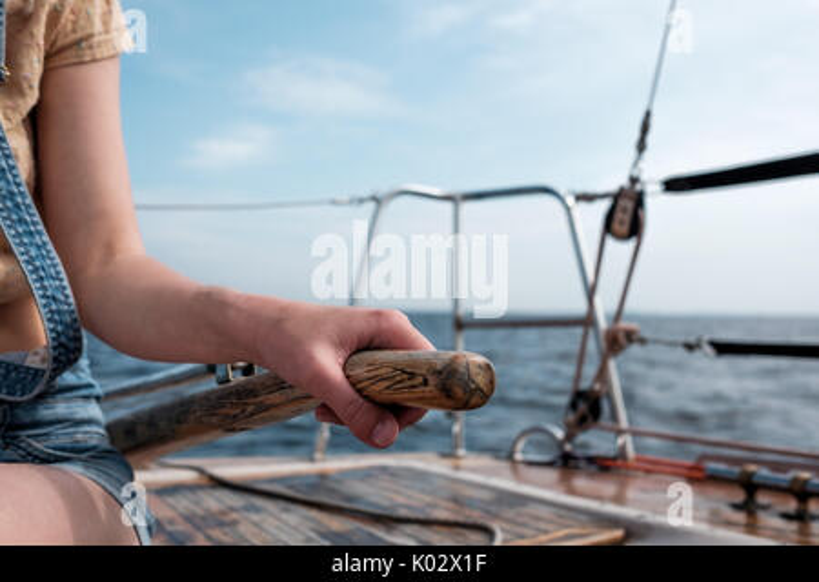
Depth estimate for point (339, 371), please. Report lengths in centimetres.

Approximately 100.4 centimetres.

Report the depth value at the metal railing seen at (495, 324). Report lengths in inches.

Approximately 107.8 inches.

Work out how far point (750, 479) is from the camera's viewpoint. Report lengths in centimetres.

Approximately 214.0 centimetres.

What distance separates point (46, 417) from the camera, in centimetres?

Approximately 121.8 centimetres.

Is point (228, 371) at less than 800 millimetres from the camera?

No.

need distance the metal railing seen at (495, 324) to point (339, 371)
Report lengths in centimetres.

Approximately 175.5 centimetres.

